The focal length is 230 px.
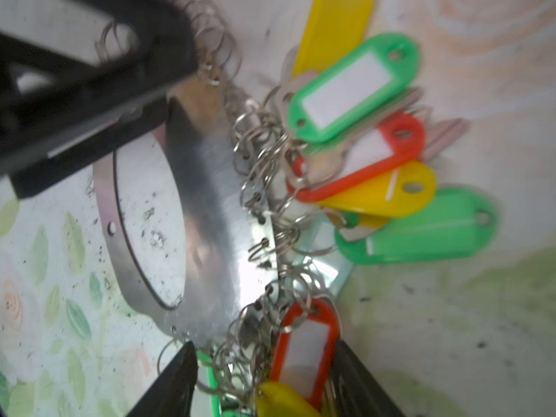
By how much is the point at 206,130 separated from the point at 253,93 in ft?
0.10

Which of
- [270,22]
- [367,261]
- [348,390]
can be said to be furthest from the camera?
[270,22]

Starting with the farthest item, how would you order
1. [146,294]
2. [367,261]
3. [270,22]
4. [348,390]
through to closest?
[146,294] > [270,22] > [367,261] > [348,390]

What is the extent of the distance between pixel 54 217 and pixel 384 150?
23.2 cm

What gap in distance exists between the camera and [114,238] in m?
0.15

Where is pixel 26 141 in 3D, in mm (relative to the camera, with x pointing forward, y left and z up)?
(45, 51, 13)

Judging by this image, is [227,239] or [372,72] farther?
[227,239]

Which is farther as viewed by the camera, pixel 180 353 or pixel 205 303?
pixel 205 303

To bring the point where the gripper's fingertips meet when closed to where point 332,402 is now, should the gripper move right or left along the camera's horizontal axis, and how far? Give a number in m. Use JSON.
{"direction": "right", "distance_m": 0.027}

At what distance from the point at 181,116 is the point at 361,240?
0.365 ft

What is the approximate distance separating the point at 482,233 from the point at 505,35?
6.0cm

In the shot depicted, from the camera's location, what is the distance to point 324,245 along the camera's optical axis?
10.0 cm

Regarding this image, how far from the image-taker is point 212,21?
0.12 m

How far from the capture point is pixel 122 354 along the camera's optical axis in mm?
143

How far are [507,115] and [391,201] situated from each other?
43 millimetres

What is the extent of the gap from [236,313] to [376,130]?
0.10 meters

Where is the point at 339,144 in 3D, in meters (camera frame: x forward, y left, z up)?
(0.093, -0.023, 0.023)

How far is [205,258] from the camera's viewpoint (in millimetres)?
121

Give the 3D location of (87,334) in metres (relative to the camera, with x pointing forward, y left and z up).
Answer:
(0.156, 0.138, -0.085)

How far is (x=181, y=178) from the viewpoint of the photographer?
0.13m

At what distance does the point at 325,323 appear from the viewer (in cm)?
9.1

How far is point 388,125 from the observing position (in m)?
0.09

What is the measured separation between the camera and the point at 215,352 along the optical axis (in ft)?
0.38

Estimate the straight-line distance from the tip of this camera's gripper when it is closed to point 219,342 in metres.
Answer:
0.04

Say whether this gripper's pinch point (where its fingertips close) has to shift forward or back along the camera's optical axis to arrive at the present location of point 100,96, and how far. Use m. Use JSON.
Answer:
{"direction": "back", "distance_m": 0.037}

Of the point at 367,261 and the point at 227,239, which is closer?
the point at 367,261

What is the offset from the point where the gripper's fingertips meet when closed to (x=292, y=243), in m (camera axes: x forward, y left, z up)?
(0.013, -0.013, 0.040)
